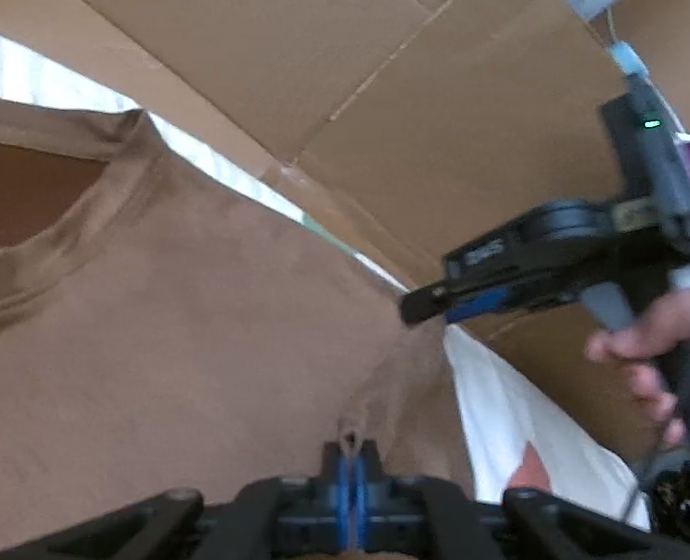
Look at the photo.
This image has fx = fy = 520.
The range from the camera to the brown T-shirt at pixel 69,371 is 18.7 centimeters.
The camera depth at the spot at 5,194 is 20.5 centimeters.
Given the spot at 212,221 and the spot at 592,250, the farther one from the lens is the spot at 212,221.
Between the spot at 42,385 and the spot at 483,247, the one more in the foreground is the spot at 42,385.
